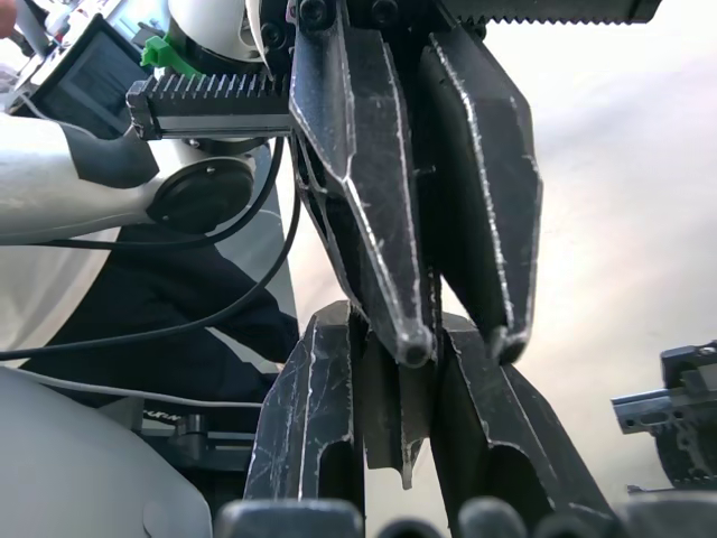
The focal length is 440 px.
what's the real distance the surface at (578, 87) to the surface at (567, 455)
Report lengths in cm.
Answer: approximately 29.8 centimetres
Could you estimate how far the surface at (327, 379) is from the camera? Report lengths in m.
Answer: approximately 0.066 metres
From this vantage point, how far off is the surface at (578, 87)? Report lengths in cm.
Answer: approximately 29.2 centimetres
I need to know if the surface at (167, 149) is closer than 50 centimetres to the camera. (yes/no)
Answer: yes
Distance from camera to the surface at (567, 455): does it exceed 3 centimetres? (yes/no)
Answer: yes
